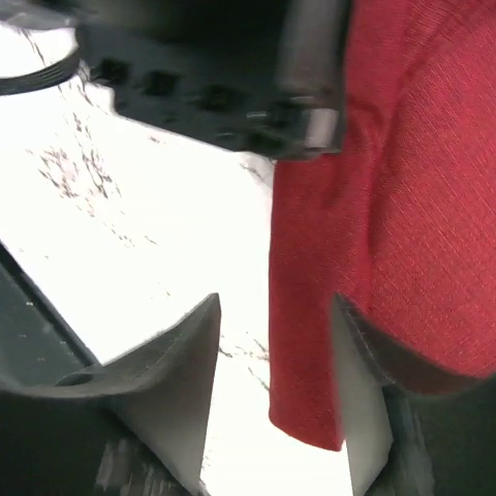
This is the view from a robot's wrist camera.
<question>gap between jaw tips and the cloth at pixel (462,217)? Use metres.</question>
<answer>0.114 meters</answer>
